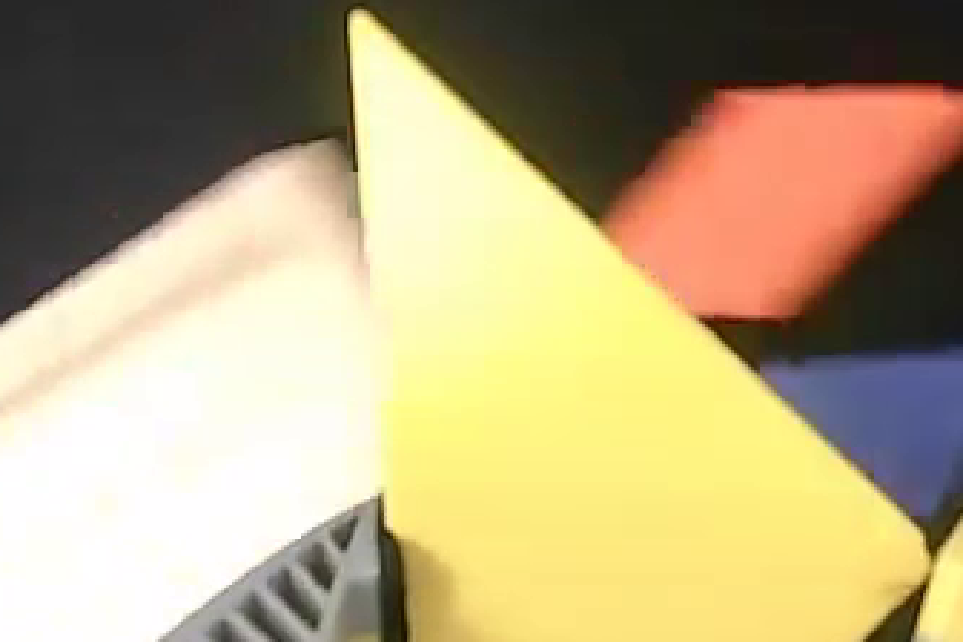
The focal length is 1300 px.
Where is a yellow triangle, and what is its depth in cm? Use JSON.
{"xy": [649, 557], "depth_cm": 12.2}
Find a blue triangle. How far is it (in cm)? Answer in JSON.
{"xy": [927, 419], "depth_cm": 20.2}
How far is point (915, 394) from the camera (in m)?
0.202
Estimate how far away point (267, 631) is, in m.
0.110
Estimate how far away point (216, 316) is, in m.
0.201
